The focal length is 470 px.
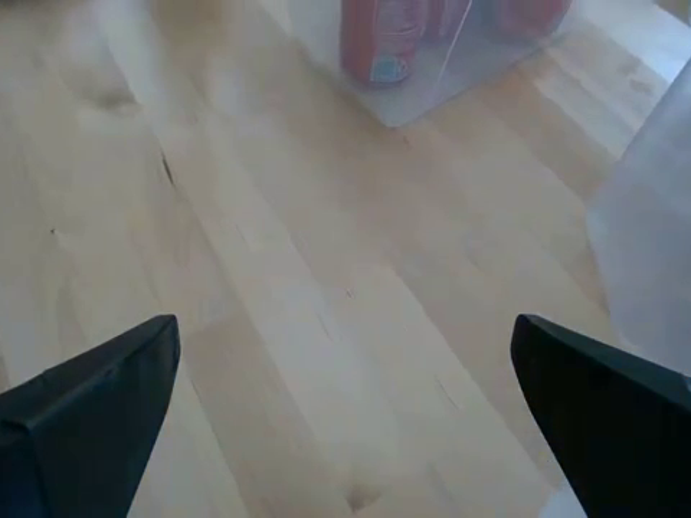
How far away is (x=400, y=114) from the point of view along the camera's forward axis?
0.367 meters

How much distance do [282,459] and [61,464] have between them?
0.671 ft

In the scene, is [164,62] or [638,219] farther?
[164,62]

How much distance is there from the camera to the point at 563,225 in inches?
12.74

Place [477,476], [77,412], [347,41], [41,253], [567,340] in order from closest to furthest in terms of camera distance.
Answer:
[77,412] → [567,340] → [477,476] → [41,253] → [347,41]

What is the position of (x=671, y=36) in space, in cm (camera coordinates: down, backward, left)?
(-18.9, -41.5, -27.6)

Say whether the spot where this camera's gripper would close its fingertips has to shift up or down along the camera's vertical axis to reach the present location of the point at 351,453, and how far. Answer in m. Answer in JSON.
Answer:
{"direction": "down", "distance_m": 0.086}

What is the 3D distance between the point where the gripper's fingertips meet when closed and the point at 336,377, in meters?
0.168

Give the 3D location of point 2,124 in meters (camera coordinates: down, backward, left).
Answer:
(-0.108, -0.351, 0.275)

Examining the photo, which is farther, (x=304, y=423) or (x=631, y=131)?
(x=631, y=131)

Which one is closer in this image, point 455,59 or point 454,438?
point 454,438

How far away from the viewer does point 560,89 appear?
0.383 m

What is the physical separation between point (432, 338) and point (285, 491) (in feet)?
0.389

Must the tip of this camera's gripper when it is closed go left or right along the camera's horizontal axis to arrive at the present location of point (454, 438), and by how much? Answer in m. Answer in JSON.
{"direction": "right", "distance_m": 0.056}

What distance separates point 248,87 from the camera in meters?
0.376

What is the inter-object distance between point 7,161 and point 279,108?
0.212m

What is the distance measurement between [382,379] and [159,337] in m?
0.198

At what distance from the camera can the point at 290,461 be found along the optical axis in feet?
0.811

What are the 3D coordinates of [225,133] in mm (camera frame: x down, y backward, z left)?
(-97, -353, 93)

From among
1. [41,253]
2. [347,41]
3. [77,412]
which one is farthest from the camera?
[347,41]

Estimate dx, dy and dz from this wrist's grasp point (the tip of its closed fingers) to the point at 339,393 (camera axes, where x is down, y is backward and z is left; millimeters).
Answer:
(58, -156, 7)

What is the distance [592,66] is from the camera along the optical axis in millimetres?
396

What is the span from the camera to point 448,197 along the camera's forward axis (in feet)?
1.086

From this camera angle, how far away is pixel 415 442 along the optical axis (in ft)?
0.836

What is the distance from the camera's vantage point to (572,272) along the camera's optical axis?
0.307 m

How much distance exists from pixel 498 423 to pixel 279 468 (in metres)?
0.122

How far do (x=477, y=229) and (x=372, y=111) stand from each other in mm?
126
